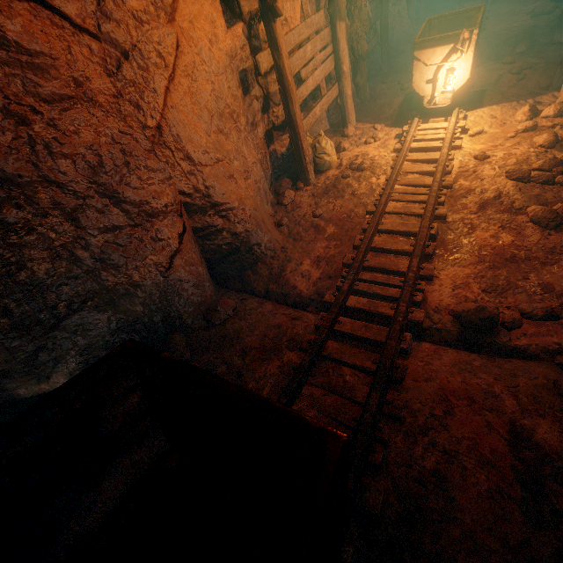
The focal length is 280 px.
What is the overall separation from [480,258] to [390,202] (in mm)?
1703

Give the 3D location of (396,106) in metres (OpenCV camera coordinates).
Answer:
(2.87, -4.36, 7.04)

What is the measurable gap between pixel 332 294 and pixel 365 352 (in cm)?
90

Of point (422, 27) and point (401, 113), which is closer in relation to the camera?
point (422, 27)

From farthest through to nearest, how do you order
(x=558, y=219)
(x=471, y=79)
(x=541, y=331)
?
(x=471, y=79), (x=558, y=219), (x=541, y=331)

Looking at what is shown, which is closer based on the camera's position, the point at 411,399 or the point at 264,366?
the point at 411,399

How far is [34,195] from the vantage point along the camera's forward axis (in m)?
2.55

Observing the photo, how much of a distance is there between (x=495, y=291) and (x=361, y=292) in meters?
1.50

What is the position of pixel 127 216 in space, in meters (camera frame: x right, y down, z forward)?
(-1.73, -0.73, 3.16)

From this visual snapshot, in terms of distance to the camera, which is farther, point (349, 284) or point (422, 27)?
point (422, 27)

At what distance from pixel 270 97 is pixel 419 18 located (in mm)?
12442

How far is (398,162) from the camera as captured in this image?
5223 millimetres

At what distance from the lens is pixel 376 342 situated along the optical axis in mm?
3031

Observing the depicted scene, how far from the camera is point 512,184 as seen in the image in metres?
4.15

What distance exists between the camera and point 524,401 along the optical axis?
92.0 inches

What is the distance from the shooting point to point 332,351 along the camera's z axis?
3010 millimetres

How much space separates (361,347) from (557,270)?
2.43 meters

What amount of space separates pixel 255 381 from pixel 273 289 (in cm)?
171

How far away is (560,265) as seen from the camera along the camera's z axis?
3260 millimetres

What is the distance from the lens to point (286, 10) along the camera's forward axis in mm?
4754

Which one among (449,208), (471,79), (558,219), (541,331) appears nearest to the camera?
(541,331)

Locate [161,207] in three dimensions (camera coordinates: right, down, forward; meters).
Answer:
(-1.45, -0.90, 3.39)

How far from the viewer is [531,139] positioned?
490 centimetres
